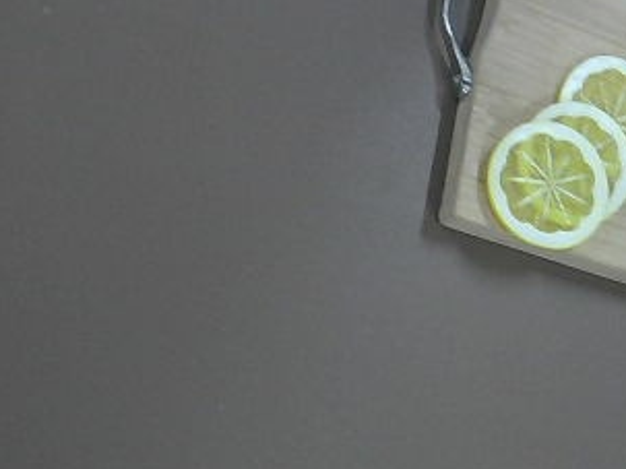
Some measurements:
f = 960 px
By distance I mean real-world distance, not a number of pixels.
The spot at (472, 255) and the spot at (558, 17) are 123 millimeters apart.
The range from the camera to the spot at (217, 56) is 427 millimeters.
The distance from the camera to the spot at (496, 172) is 430 millimeters.
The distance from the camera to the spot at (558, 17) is 464 millimeters.
